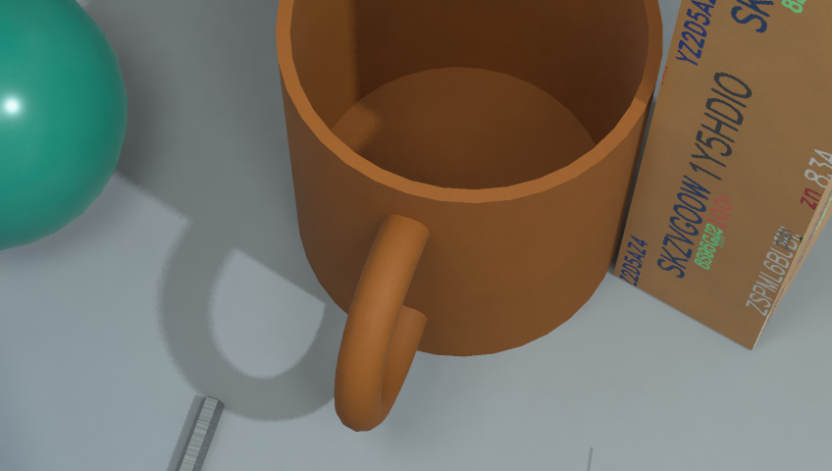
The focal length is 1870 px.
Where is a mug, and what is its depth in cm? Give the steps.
Location: (465, 131)
Opposite edges: (297, 215), (623, 215)
Size in pixels = 623 - 297 = 326 px
Physical size ≈ 7.5 cm
Distance from the camera = focal length · physical size / size in pixels = 1870 · 7.5 / 326 = 43.0 cm
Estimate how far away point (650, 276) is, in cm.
44.6
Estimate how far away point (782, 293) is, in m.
0.44
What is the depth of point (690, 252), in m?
0.42
